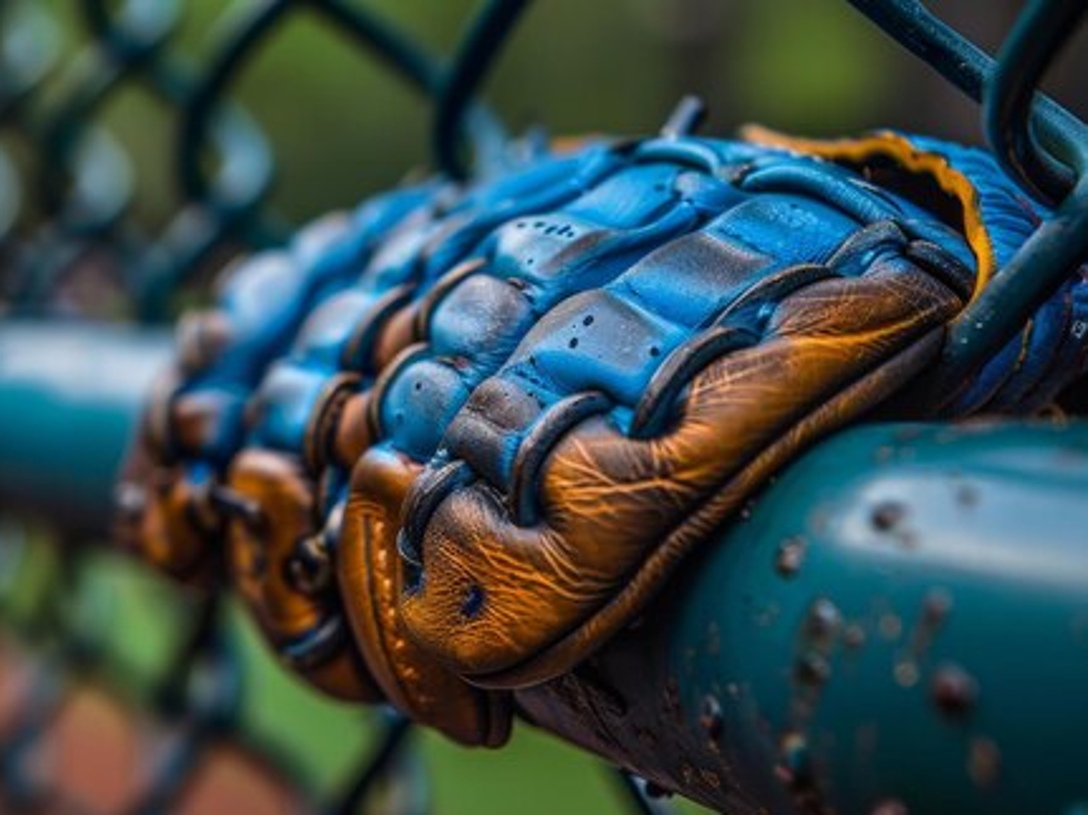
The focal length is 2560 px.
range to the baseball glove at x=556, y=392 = 0.524 m.
